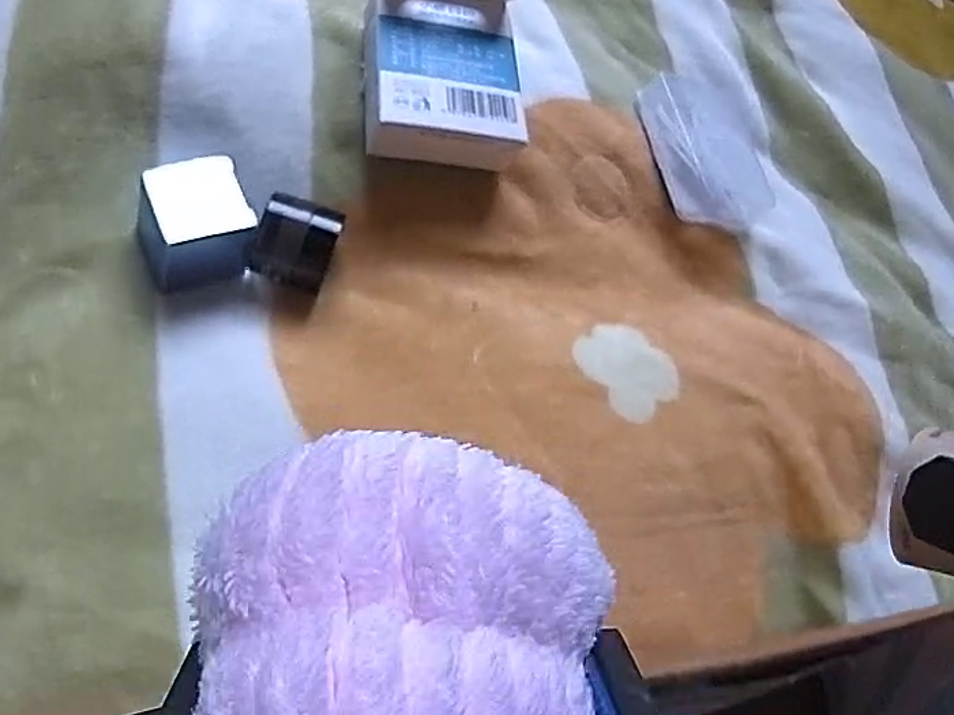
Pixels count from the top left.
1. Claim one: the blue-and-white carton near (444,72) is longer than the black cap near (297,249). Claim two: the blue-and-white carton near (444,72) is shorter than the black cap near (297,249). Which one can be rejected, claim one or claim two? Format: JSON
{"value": "claim two"}
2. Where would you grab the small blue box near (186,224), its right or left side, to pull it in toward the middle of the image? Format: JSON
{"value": "right"}
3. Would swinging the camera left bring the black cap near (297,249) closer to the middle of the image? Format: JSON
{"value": "yes"}
